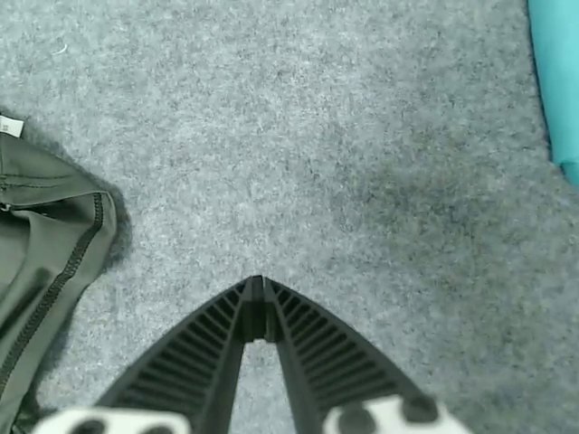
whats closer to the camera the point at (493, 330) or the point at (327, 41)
the point at (493, 330)

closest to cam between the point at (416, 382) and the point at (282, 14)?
The point at (416, 382) is closest.

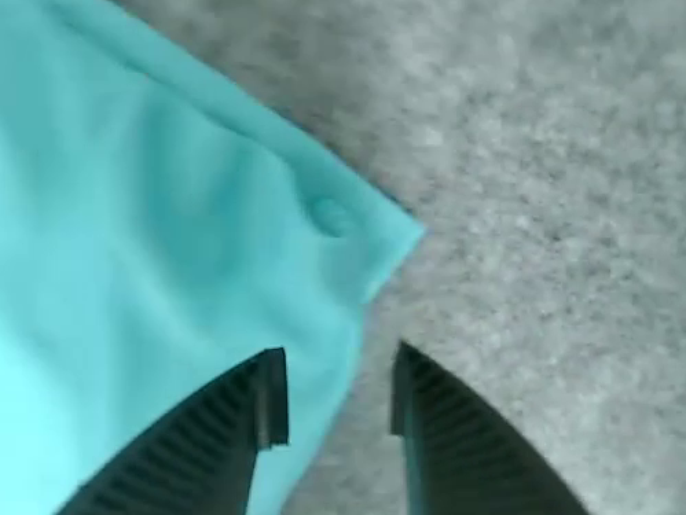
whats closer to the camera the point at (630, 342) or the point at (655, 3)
the point at (655, 3)

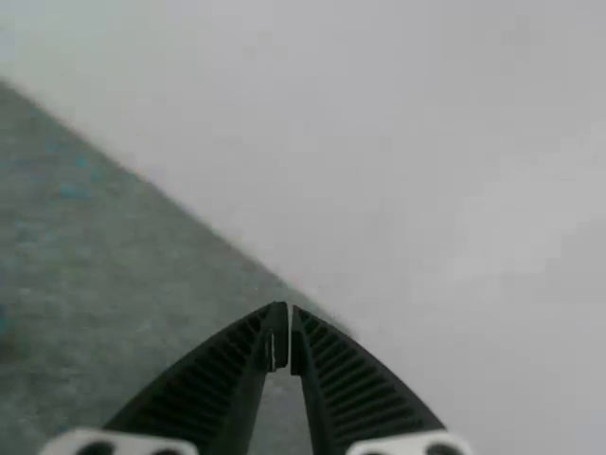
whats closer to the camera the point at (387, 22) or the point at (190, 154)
the point at (387, 22)

